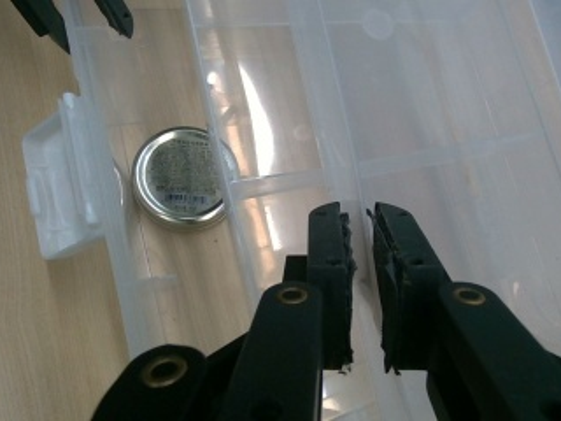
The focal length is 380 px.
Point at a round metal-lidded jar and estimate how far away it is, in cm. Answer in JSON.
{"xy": [176, 179], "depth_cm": 24.6}
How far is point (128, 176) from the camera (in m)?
0.26
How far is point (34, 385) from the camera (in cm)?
21.9
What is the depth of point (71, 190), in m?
0.19
